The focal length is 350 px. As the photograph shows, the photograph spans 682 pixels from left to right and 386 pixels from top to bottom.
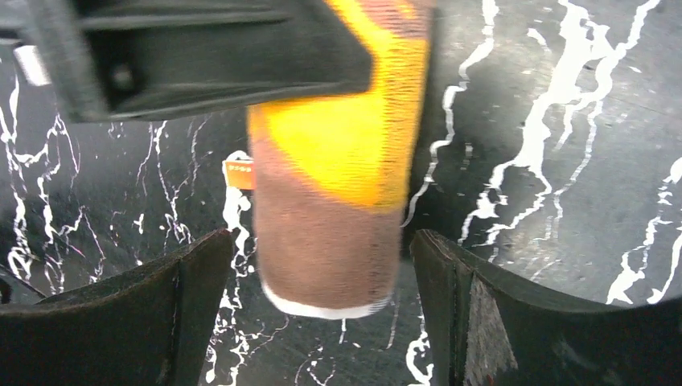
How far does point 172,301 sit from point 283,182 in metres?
0.06

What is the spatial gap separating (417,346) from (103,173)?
0.778 feet

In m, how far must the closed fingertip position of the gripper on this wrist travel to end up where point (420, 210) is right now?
0.05

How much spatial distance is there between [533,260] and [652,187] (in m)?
0.05

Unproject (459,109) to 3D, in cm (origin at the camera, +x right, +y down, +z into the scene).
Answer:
(5.2, -3.8, 15.2)

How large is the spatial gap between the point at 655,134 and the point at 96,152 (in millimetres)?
309

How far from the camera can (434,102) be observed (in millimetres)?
155

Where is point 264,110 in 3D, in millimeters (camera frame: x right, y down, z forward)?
(-27, -31, 124)

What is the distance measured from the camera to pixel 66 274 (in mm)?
293

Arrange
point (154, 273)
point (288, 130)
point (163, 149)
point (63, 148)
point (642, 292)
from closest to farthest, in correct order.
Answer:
point (154, 273)
point (288, 130)
point (642, 292)
point (163, 149)
point (63, 148)

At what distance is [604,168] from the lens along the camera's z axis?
0.458ft

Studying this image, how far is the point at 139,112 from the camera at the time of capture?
3.52 inches

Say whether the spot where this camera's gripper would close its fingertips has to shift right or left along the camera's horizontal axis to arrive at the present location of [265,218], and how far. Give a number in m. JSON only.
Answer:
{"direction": "left", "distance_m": 0.023}

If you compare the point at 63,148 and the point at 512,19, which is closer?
the point at 512,19

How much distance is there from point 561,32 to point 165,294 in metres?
0.16

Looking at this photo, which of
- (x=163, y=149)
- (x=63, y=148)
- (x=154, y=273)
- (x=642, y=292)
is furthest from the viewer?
(x=63, y=148)

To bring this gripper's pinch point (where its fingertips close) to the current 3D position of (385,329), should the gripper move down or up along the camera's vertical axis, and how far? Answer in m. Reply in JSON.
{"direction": "down", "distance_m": 0.059}

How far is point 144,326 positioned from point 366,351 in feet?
0.51

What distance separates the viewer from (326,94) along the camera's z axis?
0.11 metres

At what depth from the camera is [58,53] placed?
7.5cm

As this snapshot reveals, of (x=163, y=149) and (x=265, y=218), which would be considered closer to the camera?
(x=265, y=218)

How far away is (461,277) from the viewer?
0.312 ft

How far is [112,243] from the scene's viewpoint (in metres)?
0.26

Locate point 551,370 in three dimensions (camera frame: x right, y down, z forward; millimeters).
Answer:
(37, 31, 61)

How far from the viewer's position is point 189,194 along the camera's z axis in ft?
0.72

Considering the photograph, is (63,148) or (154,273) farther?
(63,148)

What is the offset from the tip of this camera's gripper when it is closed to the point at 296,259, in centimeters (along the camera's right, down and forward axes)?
(-1.0, 0.8, -0.7)
